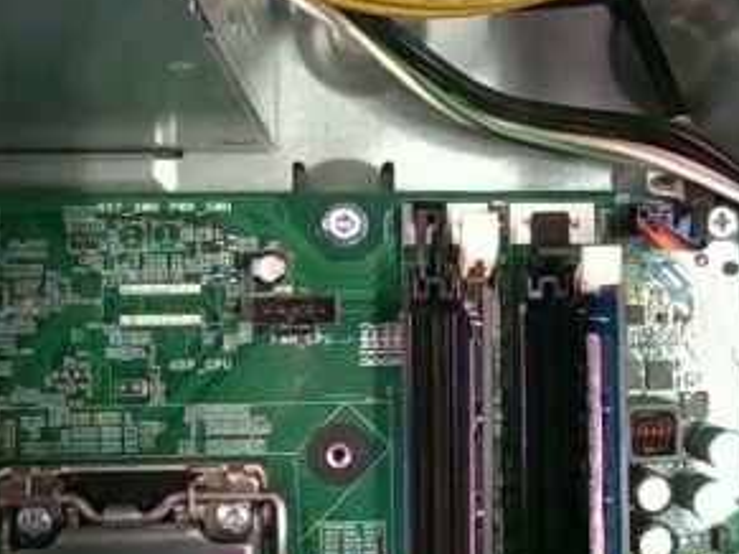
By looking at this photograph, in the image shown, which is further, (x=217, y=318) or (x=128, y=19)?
(x=217, y=318)

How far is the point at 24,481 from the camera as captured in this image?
18.6 centimetres

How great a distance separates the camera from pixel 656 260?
0.190 metres

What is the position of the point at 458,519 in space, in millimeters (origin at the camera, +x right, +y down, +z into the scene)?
(16, 45, 185)

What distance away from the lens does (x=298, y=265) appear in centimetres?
19.0

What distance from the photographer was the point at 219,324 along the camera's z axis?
0.620 feet

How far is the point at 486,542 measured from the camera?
0.184 meters

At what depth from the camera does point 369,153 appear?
20.0cm

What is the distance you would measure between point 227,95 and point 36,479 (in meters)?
0.087

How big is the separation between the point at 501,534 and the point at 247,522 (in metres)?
0.047

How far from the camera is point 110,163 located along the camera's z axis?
0.635 feet

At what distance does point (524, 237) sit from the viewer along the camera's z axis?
18.8 centimetres

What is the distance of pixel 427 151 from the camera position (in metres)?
0.199

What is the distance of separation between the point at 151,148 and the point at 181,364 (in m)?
0.041

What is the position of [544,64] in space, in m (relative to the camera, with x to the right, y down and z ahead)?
(0.035, -0.042, 0.200)

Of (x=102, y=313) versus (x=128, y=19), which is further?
(x=102, y=313)

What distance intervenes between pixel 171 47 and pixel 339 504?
0.337ft

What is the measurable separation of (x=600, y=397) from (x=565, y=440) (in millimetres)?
14

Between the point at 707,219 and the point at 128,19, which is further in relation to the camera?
the point at 707,219

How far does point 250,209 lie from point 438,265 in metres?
0.037

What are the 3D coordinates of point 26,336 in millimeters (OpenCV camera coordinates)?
(-63, 11, 188)
